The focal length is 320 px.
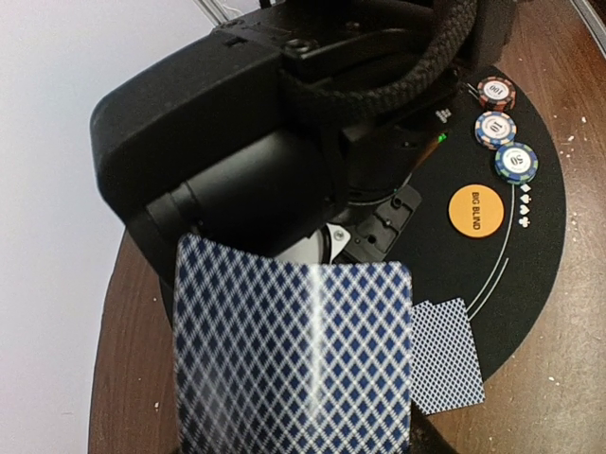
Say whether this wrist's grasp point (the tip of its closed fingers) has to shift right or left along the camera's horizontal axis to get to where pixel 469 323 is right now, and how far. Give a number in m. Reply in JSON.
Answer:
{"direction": "right", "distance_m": 0.122}

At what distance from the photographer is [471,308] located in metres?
0.227

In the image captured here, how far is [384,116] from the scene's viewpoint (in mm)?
86

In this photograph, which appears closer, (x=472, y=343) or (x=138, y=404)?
(x=472, y=343)

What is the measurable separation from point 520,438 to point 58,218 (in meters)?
0.602

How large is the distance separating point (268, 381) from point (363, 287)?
3.0 cm

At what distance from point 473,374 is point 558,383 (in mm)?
73

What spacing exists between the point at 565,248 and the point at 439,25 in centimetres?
24.3

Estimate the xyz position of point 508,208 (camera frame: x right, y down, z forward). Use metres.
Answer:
(0.169, -0.024, 0.237)

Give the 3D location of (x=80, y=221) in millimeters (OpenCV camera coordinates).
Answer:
(-359, -24, 407)

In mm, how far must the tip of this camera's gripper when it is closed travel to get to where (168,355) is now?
317

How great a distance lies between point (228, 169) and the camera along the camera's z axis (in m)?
0.074

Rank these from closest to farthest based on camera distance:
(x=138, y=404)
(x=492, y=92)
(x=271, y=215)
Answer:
(x=271, y=215) < (x=492, y=92) < (x=138, y=404)

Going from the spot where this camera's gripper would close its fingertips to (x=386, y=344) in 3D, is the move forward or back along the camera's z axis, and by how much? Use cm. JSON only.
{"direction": "back", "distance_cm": 2.4}

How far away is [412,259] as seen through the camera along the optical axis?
0.261m

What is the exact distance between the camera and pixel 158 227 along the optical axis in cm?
7.0

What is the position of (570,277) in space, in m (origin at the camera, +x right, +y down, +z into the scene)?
(0.209, 0.033, 0.198)

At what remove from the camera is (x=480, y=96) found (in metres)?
0.268

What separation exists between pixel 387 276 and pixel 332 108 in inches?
1.66

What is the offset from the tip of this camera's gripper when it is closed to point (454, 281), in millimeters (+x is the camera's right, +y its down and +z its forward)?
(114, -17, 146)

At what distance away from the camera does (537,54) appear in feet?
0.877

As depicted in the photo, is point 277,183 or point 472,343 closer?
point 277,183

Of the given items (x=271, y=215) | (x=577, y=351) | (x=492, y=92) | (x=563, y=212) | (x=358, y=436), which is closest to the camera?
(x=358, y=436)

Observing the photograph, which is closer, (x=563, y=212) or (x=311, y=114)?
(x=311, y=114)

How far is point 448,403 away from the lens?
0.686 ft

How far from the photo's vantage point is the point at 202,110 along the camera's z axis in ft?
0.205

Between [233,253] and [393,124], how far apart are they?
59 millimetres
